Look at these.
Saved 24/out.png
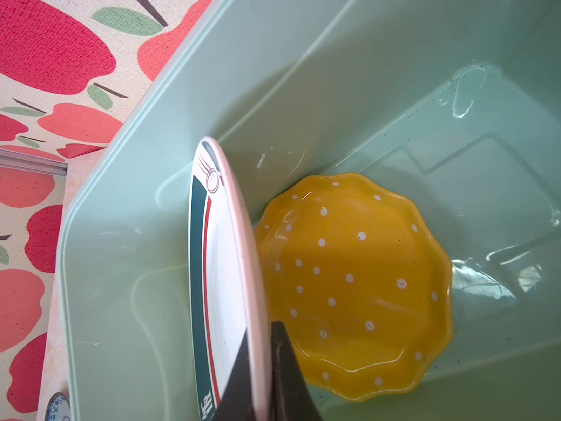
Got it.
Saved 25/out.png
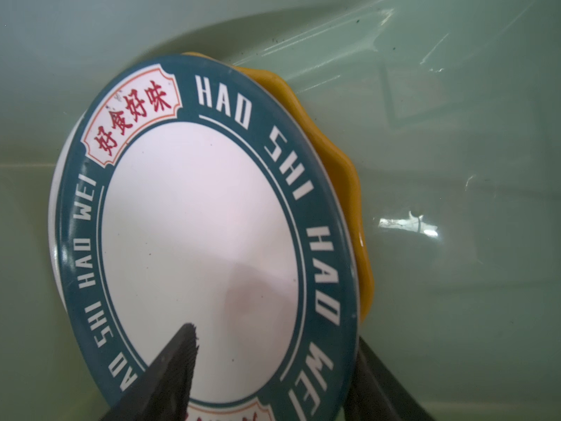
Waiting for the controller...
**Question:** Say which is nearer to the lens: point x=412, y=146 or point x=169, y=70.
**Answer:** point x=169, y=70

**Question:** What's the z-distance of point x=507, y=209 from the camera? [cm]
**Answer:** 11.8

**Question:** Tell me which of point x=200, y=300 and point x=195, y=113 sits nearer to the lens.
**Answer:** point x=195, y=113

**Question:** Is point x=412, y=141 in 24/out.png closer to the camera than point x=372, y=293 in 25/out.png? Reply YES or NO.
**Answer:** NO

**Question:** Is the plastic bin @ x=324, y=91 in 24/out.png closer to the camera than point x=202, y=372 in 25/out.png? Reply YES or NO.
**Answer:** NO

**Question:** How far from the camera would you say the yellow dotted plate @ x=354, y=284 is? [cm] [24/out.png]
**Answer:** 19.4

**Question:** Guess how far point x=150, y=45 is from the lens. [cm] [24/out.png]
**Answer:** 25.7

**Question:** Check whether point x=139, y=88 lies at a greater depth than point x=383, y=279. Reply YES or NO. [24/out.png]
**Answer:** YES

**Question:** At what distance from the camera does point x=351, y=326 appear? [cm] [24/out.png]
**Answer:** 18.9

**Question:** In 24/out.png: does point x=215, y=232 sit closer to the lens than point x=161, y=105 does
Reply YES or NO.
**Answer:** NO

